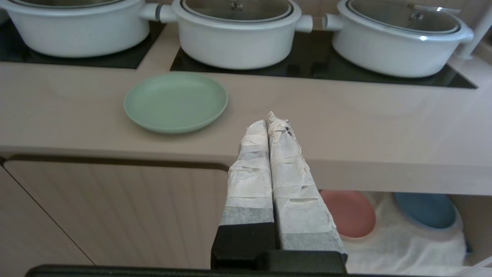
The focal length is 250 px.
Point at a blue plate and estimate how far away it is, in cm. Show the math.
Location: (424, 209)
Opposite edges: (400, 210), (456, 212)
Apparent size = sqrt((456 - 400)^2 + (212 - 210)^2) = 56 px
Real size ≈ 18.6 cm
Distance from the camera = focal length * real size / apparent size = 250 * 18.6 / 56 = 83.0 cm
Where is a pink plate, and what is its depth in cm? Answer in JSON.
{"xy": [349, 214], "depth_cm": 81.9}
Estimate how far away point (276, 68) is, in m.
0.640
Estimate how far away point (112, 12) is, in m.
0.573
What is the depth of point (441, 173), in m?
0.455
